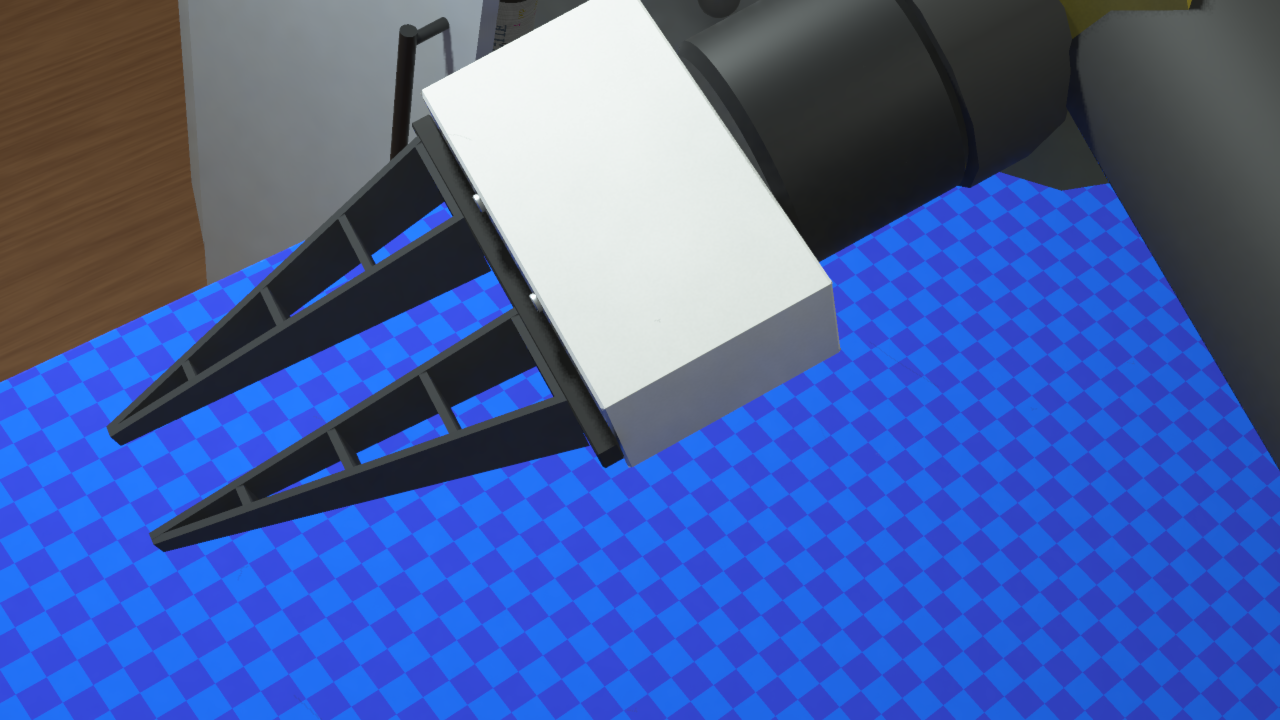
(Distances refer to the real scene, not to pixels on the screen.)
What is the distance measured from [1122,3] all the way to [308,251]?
21.4cm

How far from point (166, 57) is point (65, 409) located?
1183 mm

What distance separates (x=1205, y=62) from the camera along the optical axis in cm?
37.5

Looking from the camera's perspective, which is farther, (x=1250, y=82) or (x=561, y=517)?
(x=561, y=517)

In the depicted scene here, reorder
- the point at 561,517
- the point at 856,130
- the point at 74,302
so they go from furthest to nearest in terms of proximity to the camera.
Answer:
the point at 74,302 > the point at 561,517 > the point at 856,130

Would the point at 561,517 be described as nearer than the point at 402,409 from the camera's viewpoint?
No

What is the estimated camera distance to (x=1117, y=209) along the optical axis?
32.97 inches

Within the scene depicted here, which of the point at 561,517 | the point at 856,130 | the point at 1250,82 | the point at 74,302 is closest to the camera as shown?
the point at 1250,82

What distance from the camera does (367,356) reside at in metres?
0.71

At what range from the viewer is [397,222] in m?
0.45

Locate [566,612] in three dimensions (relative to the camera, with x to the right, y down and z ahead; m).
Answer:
(-0.029, 0.100, 0.656)

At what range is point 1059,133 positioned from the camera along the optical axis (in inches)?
16.88

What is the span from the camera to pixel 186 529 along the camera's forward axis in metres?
0.41

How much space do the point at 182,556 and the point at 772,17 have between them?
0.35 m

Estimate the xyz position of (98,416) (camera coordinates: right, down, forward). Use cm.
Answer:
(-22.0, 2.3, 67.0)

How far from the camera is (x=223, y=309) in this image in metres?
0.71

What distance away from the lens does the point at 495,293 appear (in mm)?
740

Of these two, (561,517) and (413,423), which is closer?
(413,423)

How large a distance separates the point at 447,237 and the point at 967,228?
440mm

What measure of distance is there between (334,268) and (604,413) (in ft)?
0.33

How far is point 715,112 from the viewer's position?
420mm

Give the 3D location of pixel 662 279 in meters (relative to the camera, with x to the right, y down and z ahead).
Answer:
(0.005, -0.020, 0.402)

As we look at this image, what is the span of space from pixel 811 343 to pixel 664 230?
1.86 inches
